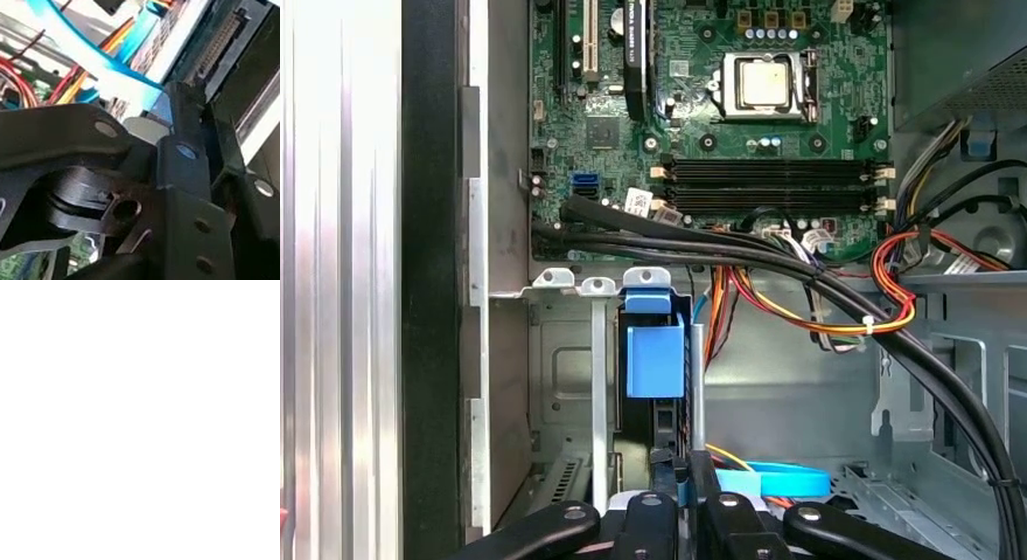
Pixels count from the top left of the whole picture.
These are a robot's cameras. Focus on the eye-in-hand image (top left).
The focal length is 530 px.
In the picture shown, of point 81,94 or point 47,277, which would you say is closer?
point 81,94

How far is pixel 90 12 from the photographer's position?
1.032ft

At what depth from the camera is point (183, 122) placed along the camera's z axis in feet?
0.449

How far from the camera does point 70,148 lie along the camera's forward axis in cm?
10.3

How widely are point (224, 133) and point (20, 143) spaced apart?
62 mm

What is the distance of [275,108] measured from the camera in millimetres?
171

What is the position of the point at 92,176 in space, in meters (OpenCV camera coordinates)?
(-0.010, 0.008, 0.109)

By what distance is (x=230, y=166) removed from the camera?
0.129 m

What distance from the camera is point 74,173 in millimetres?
107

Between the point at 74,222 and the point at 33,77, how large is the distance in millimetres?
231

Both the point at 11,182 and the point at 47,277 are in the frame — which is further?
the point at 47,277

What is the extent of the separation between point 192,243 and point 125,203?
26 millimetres

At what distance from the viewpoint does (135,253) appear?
0.298 feet

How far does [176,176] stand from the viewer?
110 millimetres

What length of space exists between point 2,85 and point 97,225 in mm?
218

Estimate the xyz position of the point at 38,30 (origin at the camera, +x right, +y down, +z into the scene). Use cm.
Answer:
(-6.1, -6.6, 32.4)

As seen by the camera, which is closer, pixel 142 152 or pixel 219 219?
pixel 219 219
